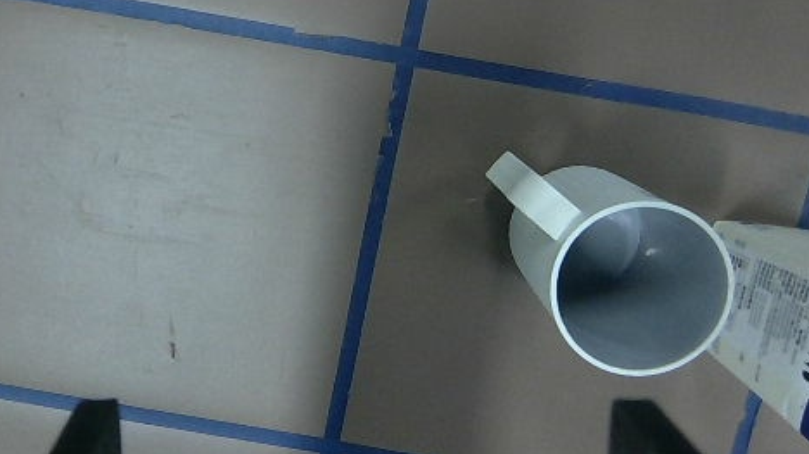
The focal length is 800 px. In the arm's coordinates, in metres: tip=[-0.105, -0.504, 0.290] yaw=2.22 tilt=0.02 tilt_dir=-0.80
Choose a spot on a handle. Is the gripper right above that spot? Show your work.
Handle: at (528, 190)
Where the gripper would land: (330, 173)
Error right in the image ≈ 0.092 m
Error up in the image ≈ 0.003 m
Image right, in the arm's axes = (cos(yaw), sin(yaw)) = (cos(2.22), sin(2.22)) = (-0.605, 0.797)
Image up, in the arm's axes = (-sin(yaw), cos(yaw)) = (-0.797, -0.605)
Move = error right · image right + error up · image up = 0.092 · (-0.605, 0.797) + 0.003 · (-0.797, -0.605) = (-0.058, 0.072) m
Target = tip + move = (-0.105, -0.504) + (-0.058, 0.072) = (-0.163, -0.432) m
Length of the move = √((-0.058)² + 0.072²) = 0.092 m
Lined up (within 0.02 m)? 0.092 ≥ 0.02, so no
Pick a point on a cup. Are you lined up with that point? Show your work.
Cup: at (631, 275)
Where the gripper would land: (330, 173)
Error right in the image ≈ 0.167 m
Error up in the image ≈ -0.059 m
Image right, in the arm's axes = (cos(yaw), sin(yaw)) = (cos(2.22), sin(2.22)) = (-0.605, 0.797)
Image up, in the arm's axes = (-sin(yaw), cos(yaw)) = (-0.797, -0.605)
Move = error right · image right + error up · image up = 0.167 · (-0.605, 0.797) + (-0.059) · (-0.797, -0.605) = (-0.054, 0.169) m
Target = tip + move = (-0.105, -0.504) + (-0.054, 0.169) = (-0.159, -0.335) m
Length of the move = √((-0.054)² + 0.169²) = 0.177 m
Lined up (within 0.02 m)? 0.177 ≥ 0.02, so no
